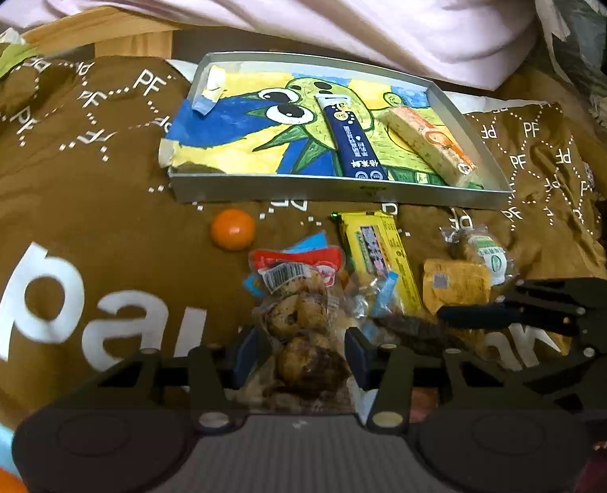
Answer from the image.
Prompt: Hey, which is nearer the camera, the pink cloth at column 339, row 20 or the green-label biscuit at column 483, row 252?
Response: The green-label biscuit.

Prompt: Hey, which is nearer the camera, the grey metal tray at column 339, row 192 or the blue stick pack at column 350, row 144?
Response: The grey metal tray.

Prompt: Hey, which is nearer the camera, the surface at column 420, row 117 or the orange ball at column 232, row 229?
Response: The orange ball at column 232, row 229.

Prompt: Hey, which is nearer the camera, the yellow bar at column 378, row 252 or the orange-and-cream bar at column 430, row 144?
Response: The yellow bar.

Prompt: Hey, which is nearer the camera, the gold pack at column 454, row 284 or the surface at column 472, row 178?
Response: The gold pack at column 454, row 284.

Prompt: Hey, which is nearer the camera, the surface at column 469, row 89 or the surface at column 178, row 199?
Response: The surface at column 178, row 199.

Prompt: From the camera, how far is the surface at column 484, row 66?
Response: 41.5 centimetres.

